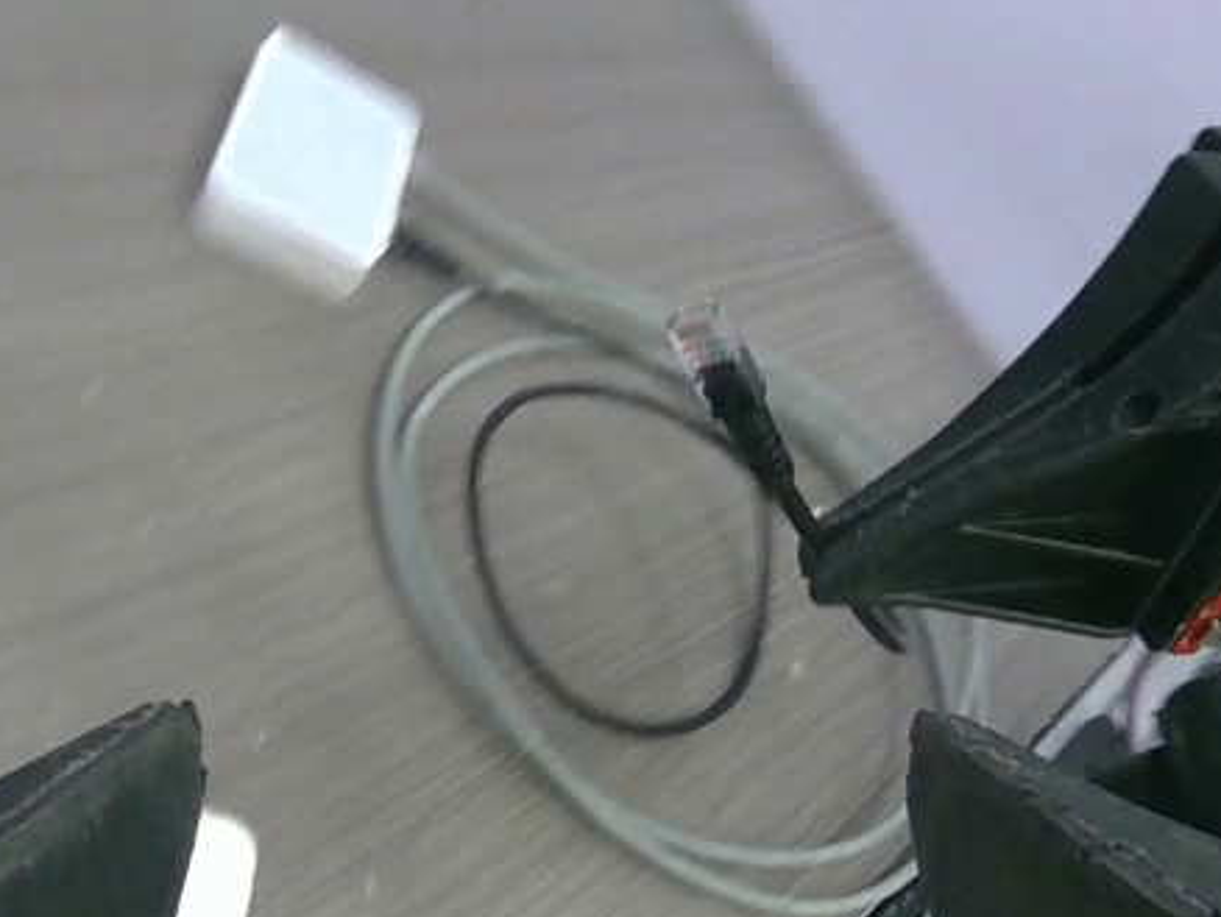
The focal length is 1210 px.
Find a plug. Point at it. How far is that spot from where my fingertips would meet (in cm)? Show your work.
Where the fingertips would meet: at (550, 727), depth ≈ 14.9 cm
Plug: at (296, 210), depth ≈ 45.5 cm
Ahead = object depth - fingertip depth = 45.5 - 14.9 = 30.6 cm
Right of the fingertips ≈ -10.1 cm
Down from the fingertips ≈ -15.8 cm
Total distance = √(ahead² + right² + down²) = √(30.6² + (-10.1)² + (-15.8)²) = 35.9 cm
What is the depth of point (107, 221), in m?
0.430
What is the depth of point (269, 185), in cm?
45.4
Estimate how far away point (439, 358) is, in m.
0.494
